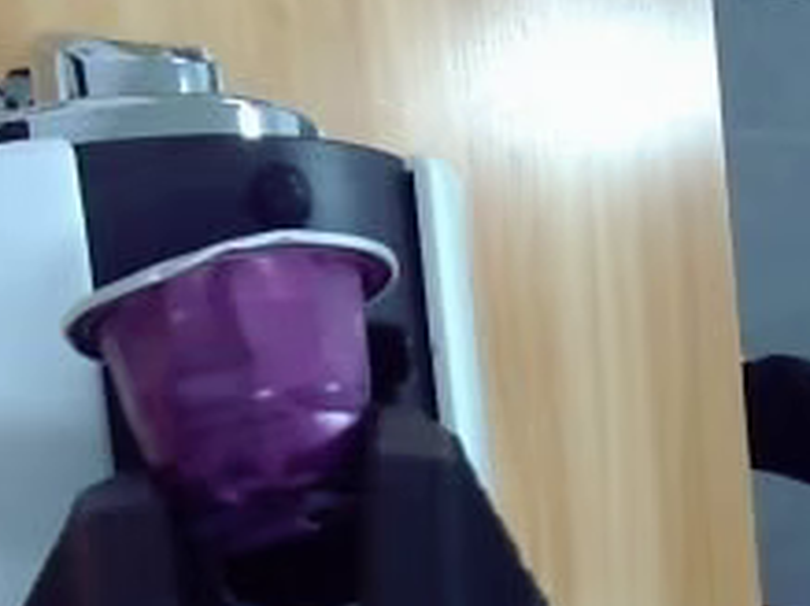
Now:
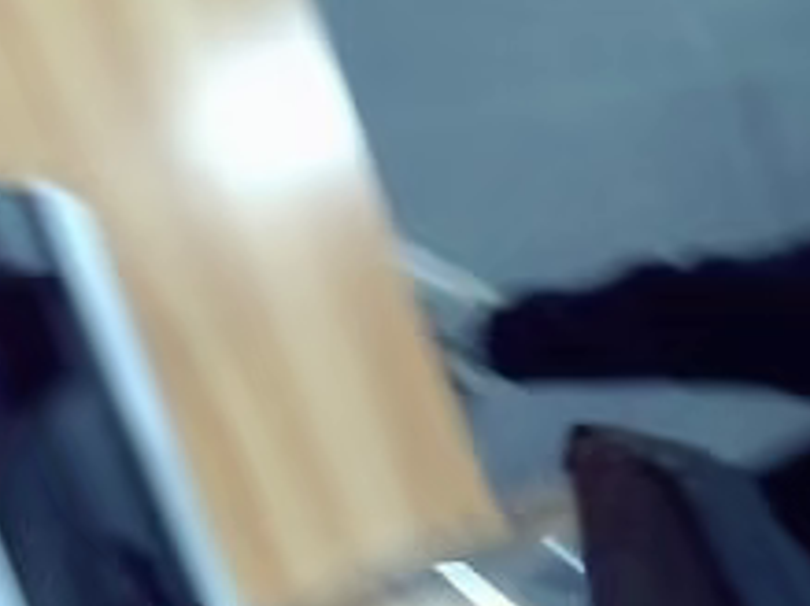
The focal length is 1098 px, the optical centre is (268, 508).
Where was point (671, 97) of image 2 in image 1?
out of view
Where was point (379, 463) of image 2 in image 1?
[638, 584]
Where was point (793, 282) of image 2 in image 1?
out of view
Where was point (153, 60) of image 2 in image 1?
out of view
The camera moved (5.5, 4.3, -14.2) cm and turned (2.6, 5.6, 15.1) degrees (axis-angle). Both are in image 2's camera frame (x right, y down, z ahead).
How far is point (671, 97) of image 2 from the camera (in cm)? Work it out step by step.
In image 1: out of view, so can't triangulate
Depth by eye ≈ 211.8 cm
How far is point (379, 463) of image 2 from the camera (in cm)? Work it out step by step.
In image 1: (638, 584)
Lens distortion: small
With the camera's turn undone = (638, 584) rotated by (-2.6, -5.6, -15.1) degrees = (537, 548)
Parallax in x = 537 - 379 = 158 px
Pixels from centre = 537 - 268 = 269 px
Depth = (focal length · move right - pixels from centre · move ahead) / parallax = (1098 · 5.5 - 269 · (-14.2)) / 158 = (6039 - (-3819.8)) / 158 = 9858.8 / 158 = 62.4 cm
